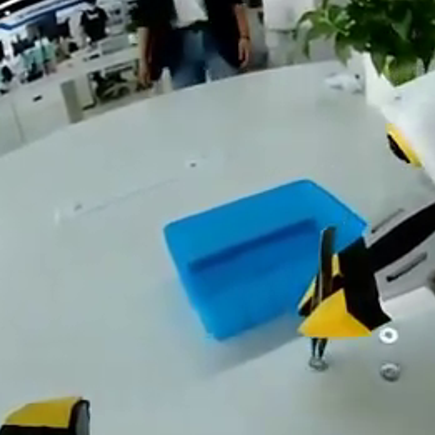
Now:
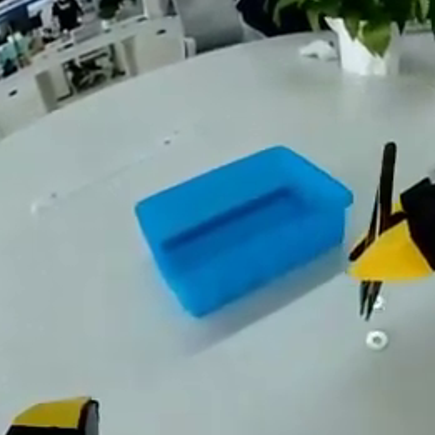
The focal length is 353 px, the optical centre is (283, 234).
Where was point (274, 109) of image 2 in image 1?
[299, 139]
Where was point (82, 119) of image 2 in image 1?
[107, 133]
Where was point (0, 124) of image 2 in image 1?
[23, 127]
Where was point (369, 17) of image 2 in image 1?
[395, 53]
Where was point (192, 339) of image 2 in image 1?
[211, 360]
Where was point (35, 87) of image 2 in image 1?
[60, 95]
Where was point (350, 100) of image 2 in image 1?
[375, 135]
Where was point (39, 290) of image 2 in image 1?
[59, 300]
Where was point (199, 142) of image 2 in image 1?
[224, 167]
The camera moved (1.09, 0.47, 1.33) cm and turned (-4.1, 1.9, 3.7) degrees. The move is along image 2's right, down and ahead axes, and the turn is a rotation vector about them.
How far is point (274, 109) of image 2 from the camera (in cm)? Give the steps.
Match in image 1: (299, 139)
Lens distortion: too large to triangulate
Depth ≈ 57.8 cm
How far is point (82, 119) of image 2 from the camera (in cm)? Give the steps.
Match in image 1: (107, 133)
Lens distortion: too large to triangulate
Depth ≈ 69.8 cm
